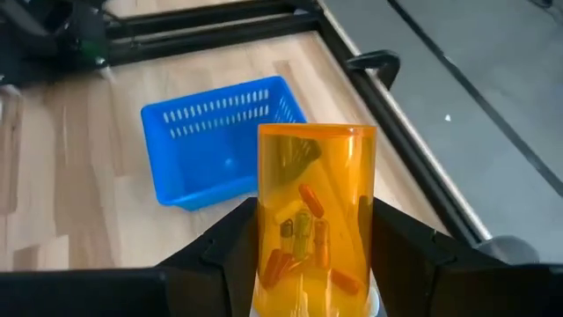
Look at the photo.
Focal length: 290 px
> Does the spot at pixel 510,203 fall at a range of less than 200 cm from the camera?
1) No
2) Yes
2
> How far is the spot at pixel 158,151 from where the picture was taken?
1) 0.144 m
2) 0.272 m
2
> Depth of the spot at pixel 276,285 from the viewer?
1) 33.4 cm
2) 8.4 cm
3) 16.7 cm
2
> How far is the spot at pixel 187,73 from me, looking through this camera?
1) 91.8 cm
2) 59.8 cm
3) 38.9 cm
3
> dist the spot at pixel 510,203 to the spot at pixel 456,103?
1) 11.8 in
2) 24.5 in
2
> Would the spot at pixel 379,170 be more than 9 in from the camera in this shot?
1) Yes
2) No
1
